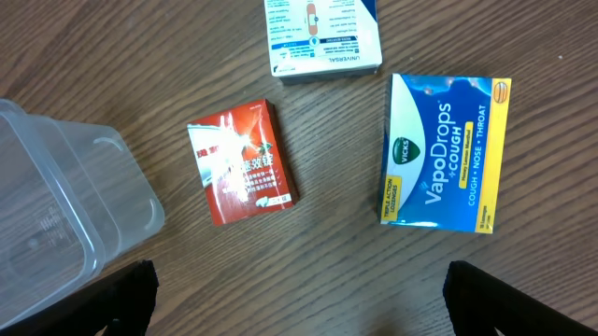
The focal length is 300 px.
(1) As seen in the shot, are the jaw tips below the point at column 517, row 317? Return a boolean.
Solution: False
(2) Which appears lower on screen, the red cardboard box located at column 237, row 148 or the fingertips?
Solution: The fingertips
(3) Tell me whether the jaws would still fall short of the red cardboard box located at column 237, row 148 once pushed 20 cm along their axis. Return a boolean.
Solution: False
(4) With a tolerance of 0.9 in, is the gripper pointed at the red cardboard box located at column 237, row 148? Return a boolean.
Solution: False
